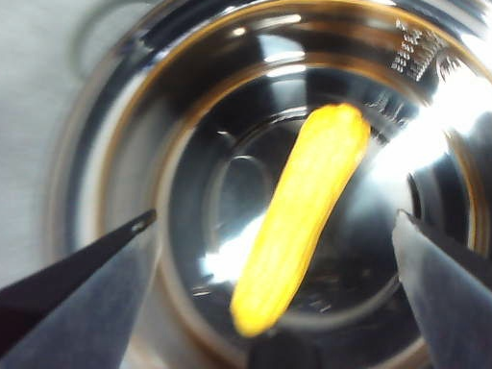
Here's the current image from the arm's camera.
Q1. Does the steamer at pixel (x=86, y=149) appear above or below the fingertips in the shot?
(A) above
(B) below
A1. A

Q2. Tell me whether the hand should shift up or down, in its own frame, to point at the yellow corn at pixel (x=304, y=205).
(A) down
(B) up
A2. A

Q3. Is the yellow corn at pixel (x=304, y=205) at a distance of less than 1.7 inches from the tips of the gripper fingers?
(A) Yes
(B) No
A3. B

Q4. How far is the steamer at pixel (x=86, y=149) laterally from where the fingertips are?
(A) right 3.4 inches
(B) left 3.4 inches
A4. B

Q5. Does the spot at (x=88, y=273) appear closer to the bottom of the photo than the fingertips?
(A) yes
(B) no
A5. A

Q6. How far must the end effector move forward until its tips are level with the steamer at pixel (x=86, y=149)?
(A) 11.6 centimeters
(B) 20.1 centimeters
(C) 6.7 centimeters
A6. C

